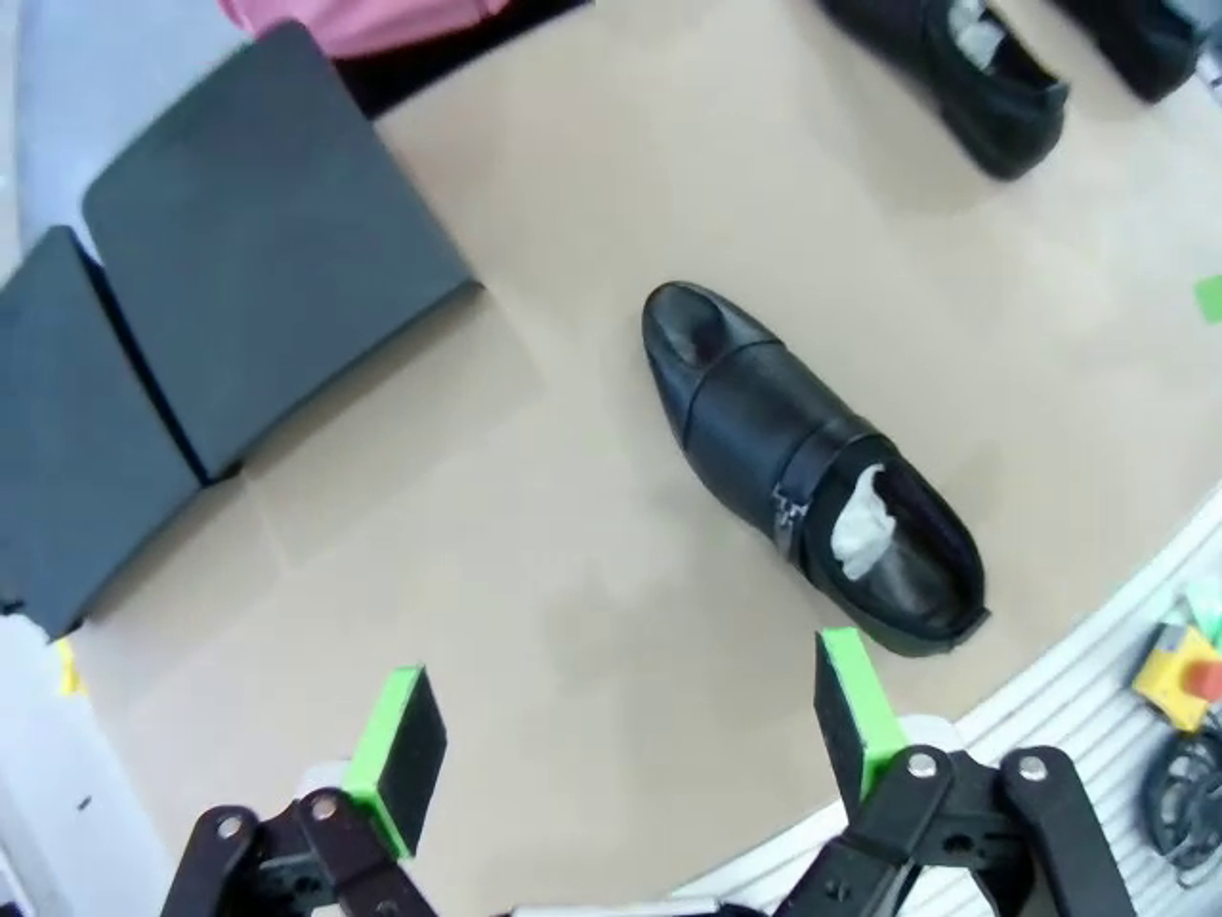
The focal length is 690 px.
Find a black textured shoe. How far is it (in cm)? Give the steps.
Location: (804, 469)
Edges: (755, 526), (856, 415)
Span in pixels = sqrt((856 - 755)**2 + (526 - 415)**2) = 150 px
True span ~ 8.3 cm
Depth = focal length * true span / span in pixels = 690 * 8.3 / 150 = 38.2 cm
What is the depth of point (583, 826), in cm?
41.6
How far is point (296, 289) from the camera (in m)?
0.395
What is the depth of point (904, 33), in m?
0.393
